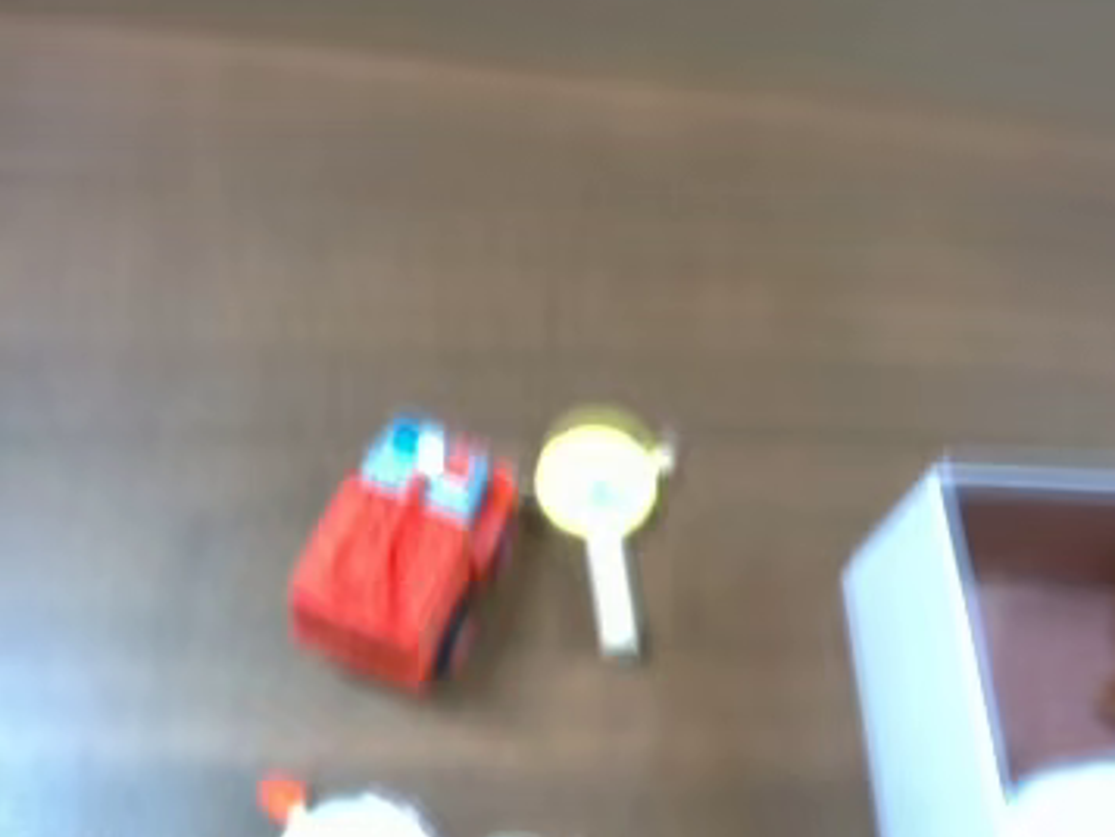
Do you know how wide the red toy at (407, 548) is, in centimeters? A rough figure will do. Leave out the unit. 6
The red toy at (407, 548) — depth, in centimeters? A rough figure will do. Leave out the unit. 34
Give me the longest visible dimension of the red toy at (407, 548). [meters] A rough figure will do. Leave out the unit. 0.09
